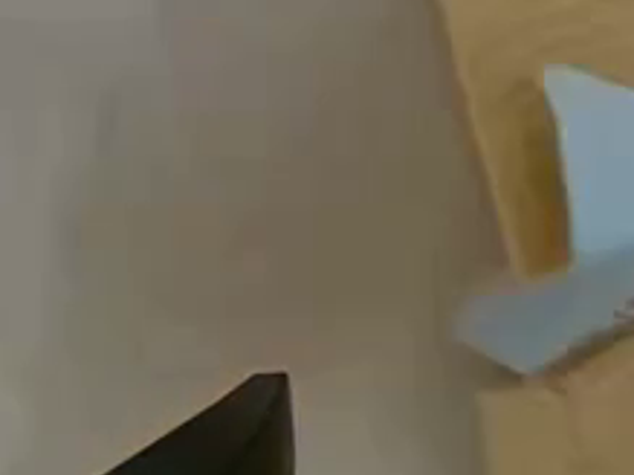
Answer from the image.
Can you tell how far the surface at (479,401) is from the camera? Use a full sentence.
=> Judging by eye, the surface at (479,401) is 13.0 centimetres from the camera.
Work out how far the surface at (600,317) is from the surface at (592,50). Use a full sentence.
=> Taking depth into account, the surface at (600,317) and the surface at (592,50) are 3.5 centimetres apart.
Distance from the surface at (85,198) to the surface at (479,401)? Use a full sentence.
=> The surface at (479,401) and the surface at (85,198) sit about 6.0 centimetres from each other.
